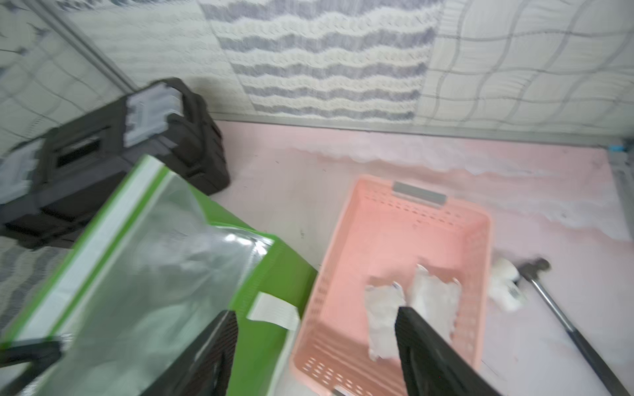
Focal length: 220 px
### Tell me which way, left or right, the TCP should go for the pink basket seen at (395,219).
right

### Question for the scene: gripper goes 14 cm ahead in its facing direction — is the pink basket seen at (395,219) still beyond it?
yes

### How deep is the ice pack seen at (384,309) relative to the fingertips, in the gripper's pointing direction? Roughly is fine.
18 cm

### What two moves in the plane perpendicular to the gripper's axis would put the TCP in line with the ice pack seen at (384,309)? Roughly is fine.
11 cm right and 23 cm down

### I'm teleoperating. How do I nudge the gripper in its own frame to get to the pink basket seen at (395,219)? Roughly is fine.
15 cm right, 14 cm down and 30 cm forward

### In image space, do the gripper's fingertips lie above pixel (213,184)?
no

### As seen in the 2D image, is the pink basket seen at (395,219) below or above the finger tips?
above

